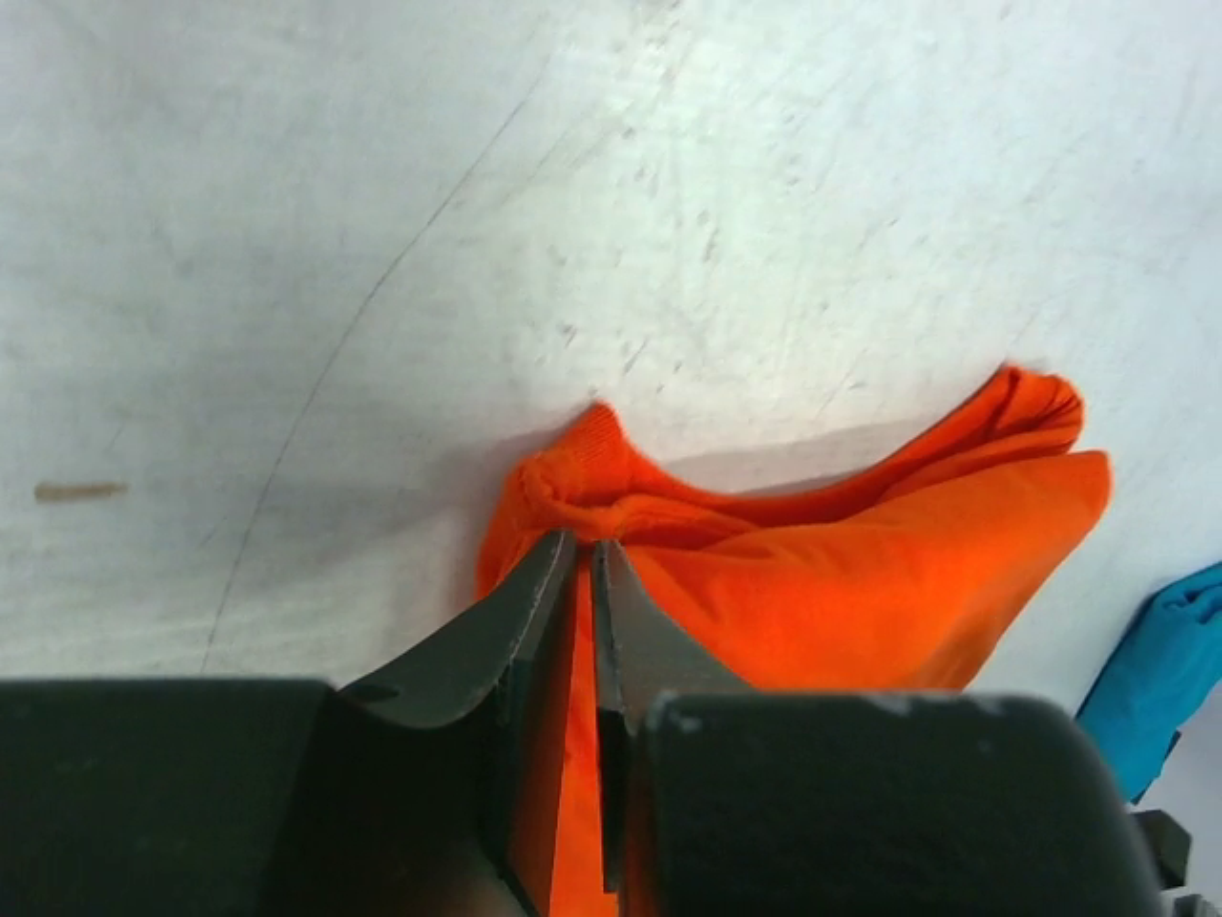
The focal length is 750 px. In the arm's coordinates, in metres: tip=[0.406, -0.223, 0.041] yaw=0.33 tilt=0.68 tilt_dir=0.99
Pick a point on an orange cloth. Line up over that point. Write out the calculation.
Orange cloth: pixel (860, 574)
Spot straight below the gripper: (547, 514)
Error right in the picture ≈ 0.088 m
Error up in the picture ≈ -0.040 m
Picture right, in the arm's axes = (cos(yaw), sin(yaw)) = (cos(0.33), sin(0.33)) = (0.946, 0.324)
Picture up, in the arm's axes = (-sin(yaw), cos(yaw)) = (-0.324, 0.946)
Move = error right * picture right + error up * picture up = 0.088 * (0.946, 0.324) + (-0.040) * (-0.324, 0.946) = (0.096, -0.009) m
Goal = tip + move = (0.406, -0.223) + (0.096, -0.009) = (0.502, -0.232) m
Distance to move = sqrt(0.096^2 + (-0.009)^2) = 0.096 m
Lined up already (within 0.02 m)? 0.096 >= 0.02, so no
